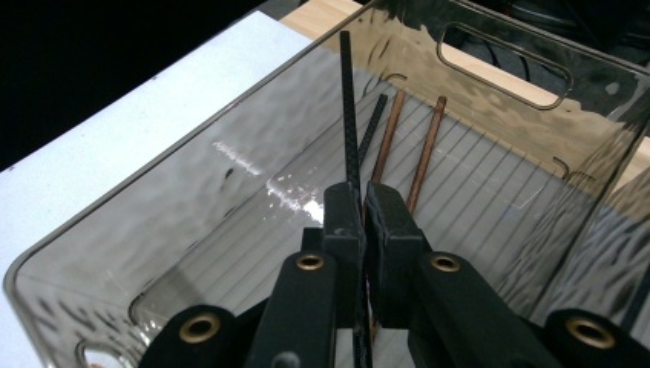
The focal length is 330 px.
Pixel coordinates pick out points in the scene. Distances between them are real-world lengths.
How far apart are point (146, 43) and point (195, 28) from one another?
5.1cm

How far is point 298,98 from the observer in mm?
204

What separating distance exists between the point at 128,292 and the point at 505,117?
259 mm

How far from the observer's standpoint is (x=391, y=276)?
0.237 ft

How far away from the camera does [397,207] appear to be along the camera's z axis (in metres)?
0.085

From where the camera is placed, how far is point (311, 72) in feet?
0.652

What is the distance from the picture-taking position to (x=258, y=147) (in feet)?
0.659

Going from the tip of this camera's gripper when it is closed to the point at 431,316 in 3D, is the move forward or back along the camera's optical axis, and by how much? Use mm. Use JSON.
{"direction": "back", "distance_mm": 52}

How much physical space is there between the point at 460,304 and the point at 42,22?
0.351 m

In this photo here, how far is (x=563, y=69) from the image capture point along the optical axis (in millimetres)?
184

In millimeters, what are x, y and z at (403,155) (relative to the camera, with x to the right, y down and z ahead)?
(54, -19, 230)

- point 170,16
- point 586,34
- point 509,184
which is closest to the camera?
point 509,184

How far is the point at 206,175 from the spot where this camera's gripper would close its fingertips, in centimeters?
10.0

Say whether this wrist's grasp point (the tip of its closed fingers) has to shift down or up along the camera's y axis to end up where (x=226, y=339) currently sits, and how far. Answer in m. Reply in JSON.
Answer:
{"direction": "down", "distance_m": 0.018}

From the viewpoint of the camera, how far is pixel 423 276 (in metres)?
0.065

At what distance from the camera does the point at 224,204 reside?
206mm

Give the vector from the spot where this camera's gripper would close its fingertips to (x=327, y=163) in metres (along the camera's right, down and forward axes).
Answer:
(-0.007, -0.021, 0.118)

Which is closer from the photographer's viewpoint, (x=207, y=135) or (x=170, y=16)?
(x=207, y=135)

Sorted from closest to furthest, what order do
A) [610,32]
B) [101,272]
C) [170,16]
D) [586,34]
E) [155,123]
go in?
[101,272] < [155,123] < [170,16] < [610,32] < [586,34]

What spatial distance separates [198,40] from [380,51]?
199 mm

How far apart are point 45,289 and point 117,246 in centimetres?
3.2

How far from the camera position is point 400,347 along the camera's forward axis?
171mm

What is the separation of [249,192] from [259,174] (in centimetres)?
1.4

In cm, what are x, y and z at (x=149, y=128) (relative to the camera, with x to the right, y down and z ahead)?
(-13.9, -4.4, 26.3)

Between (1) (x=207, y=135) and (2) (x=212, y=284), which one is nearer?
(1) (x=207, y=135)

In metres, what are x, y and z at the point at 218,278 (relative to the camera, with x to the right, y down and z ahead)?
(-0.063, 0.056, 0.196)
